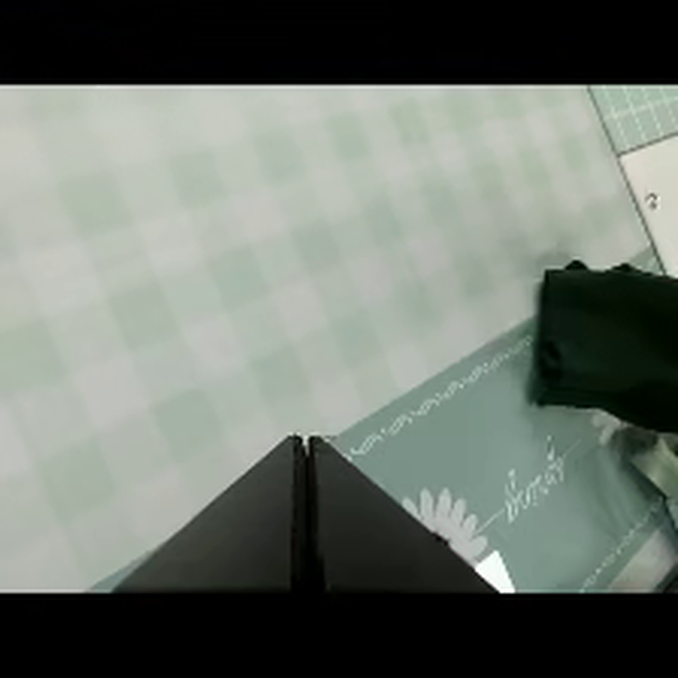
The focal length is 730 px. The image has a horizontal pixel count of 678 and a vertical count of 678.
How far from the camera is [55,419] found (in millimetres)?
421

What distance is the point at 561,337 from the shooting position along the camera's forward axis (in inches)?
26.40

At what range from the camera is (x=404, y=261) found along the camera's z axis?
2.014 feet

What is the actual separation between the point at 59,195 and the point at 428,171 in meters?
0.338

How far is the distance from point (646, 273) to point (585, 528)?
24.1 cm

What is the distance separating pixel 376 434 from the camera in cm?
55.7

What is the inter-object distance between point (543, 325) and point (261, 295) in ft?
1.005

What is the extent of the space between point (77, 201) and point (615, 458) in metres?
0.563

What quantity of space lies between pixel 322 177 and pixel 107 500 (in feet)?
0.997

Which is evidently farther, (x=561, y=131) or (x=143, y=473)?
(x=561, y=131)

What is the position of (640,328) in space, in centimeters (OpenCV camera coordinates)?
(28.5, -2.0, 63.9)

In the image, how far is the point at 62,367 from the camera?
0.430 metres

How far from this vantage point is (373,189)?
0.612 meters

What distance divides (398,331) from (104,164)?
25.9cm

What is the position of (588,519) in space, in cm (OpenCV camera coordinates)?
(25.6, 15.8, 68.2)

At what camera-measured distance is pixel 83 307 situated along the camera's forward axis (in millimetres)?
446

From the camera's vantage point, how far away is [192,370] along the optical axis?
0.478 metres

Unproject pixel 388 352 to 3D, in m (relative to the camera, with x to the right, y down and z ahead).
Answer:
(0.058, 0.001, 0.582)

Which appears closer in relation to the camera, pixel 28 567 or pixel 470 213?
pixel 28 567

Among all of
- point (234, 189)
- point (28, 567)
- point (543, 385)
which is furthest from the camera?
point (543, 385)

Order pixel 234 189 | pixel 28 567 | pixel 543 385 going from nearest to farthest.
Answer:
pixel 28 567 → pixel 234 189 → pixel 543 385

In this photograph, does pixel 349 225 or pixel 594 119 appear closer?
pixel 349 225

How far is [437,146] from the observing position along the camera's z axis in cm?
67.2
